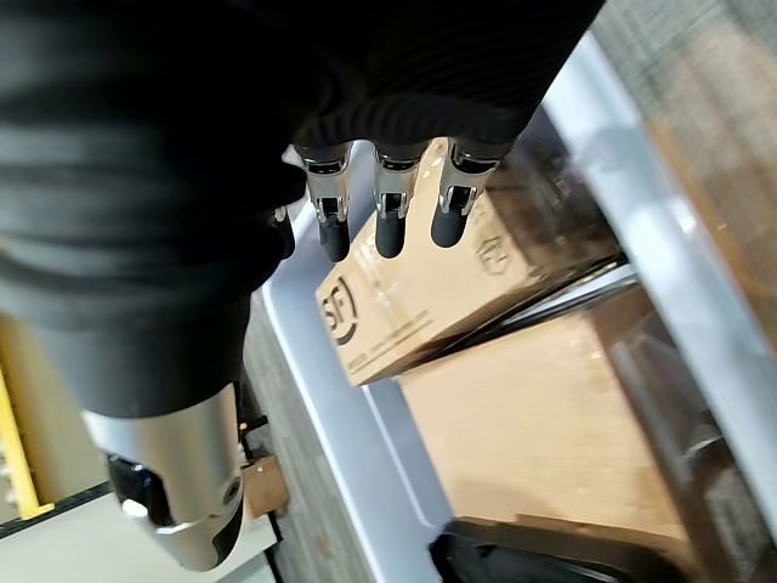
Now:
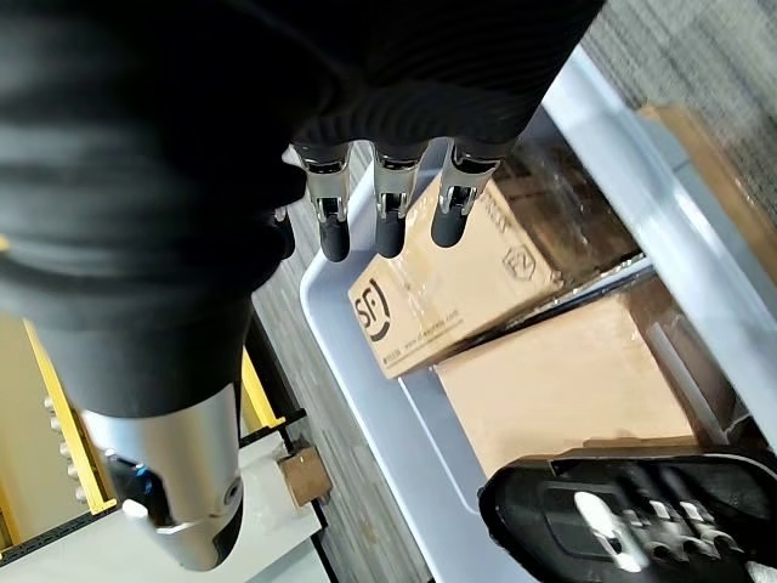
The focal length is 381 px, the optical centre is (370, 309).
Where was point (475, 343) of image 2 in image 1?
[443, 351]
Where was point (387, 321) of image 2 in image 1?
[355, 322]
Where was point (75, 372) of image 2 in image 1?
on the gripper
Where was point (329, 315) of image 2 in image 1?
[294, 314]
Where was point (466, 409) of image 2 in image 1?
[430, 421]
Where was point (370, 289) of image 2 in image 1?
[339, 288]
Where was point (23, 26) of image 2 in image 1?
on the gripper
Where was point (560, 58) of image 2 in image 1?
on the gripper
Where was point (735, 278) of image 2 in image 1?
[719, 287]
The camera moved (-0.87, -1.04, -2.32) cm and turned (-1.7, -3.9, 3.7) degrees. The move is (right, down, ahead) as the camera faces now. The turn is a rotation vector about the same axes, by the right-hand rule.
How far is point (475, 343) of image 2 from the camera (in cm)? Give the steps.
Match in image 1: (443, 351)
Lens distortion: small
Without the rotation = (443, 351) rotated by (1.7, 3.9, -3.7) degrees = (472, 334)
Disparity in y = 334 - 343 = -9 px, too small to triangulate
Depth ~ 41.5 cm
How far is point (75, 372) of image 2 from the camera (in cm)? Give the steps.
Match in image 1: it moves with the camera, so can't triangulate
Depth ~ 5.6 cm
